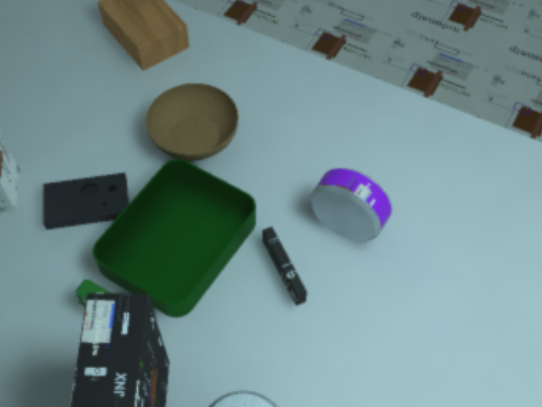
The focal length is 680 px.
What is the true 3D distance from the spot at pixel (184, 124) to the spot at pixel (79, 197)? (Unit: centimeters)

16.4

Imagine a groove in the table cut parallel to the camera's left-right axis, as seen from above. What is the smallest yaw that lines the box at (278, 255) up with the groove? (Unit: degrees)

65

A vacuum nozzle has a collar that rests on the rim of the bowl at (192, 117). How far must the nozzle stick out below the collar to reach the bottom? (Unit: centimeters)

3.3

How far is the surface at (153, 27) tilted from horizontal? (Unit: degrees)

0

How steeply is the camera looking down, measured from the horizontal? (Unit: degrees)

56

